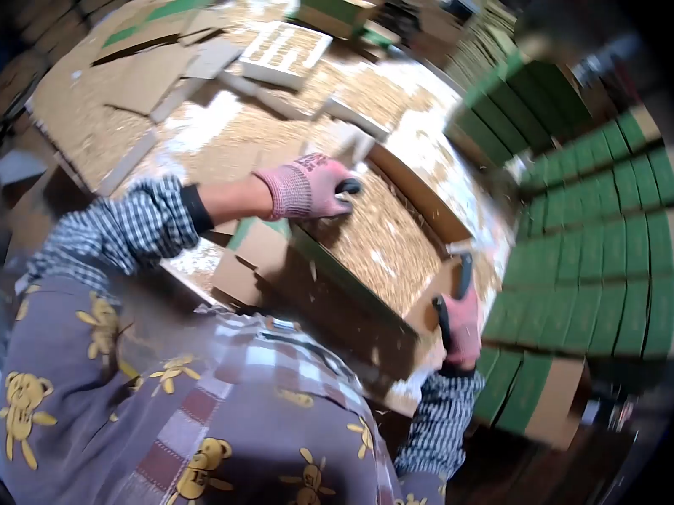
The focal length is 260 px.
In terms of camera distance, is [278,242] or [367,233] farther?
[278,242]

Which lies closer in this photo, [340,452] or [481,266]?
[340,452]

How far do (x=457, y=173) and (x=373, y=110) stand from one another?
371 mm

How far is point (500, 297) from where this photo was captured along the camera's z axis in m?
0.779

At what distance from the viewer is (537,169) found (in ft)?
2.618

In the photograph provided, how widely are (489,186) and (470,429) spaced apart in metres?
0.913

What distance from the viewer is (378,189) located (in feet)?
1.389

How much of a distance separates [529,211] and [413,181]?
0.757 meters

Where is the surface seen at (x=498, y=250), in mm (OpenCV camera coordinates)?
(601, -6, 824)

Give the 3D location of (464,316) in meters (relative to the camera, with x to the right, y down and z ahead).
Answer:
(0.182, 0.090, 0.327)

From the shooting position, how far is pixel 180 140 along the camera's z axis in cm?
57.1

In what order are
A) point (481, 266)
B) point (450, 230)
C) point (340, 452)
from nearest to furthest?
1. point (340, 452)
2. point (450, 230)
3. point (481, 266)

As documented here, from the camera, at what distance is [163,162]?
0.552 m

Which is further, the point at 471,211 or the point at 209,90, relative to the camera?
the point at 471,211

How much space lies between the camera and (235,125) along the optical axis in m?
0.607

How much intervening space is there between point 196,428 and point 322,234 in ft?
1.020

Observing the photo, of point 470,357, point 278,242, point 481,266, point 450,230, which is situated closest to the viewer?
point 470,357

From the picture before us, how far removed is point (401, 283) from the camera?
1.440ft

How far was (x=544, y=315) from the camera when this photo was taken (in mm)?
538

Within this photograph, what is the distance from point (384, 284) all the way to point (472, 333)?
0.170 m

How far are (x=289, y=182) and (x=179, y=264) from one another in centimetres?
44.0

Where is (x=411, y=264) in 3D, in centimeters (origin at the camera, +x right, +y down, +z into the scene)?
(13.2, 2.1, 44.5)

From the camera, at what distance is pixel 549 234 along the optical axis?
0.674m
